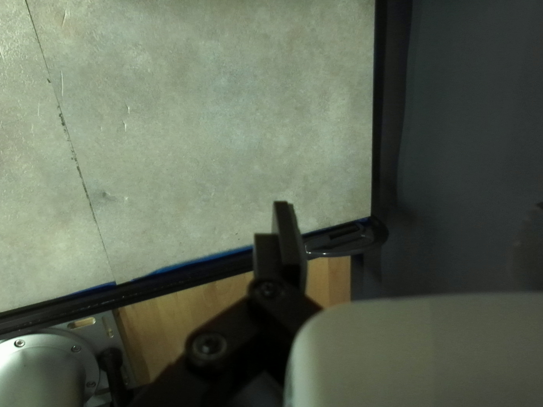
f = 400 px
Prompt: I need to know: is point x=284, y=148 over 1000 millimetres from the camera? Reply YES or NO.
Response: NO.

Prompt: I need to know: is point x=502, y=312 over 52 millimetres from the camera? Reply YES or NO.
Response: YES.

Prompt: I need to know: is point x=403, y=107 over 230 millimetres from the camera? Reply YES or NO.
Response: YES.

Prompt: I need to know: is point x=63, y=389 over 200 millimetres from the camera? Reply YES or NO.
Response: YES.

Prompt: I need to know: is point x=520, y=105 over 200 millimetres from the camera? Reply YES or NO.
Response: YES.

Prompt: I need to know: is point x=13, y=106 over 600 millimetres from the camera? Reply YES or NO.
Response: NO.

